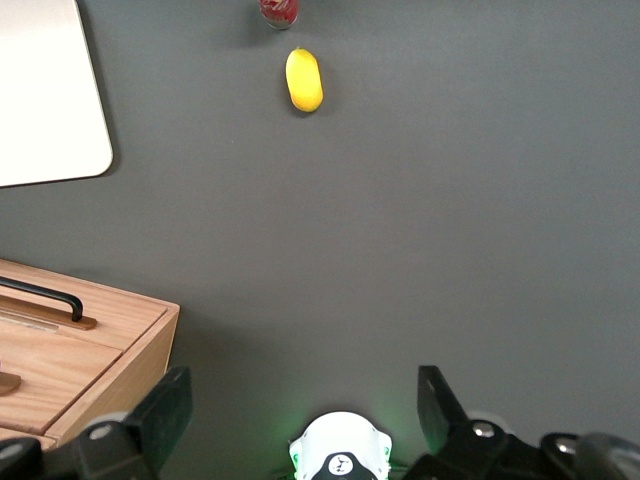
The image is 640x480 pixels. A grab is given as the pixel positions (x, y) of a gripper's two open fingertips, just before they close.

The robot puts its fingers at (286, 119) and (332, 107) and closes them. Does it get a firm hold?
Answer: No

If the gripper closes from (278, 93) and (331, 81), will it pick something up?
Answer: Yes

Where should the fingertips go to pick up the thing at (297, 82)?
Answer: [[281, 87], [326, 77]]

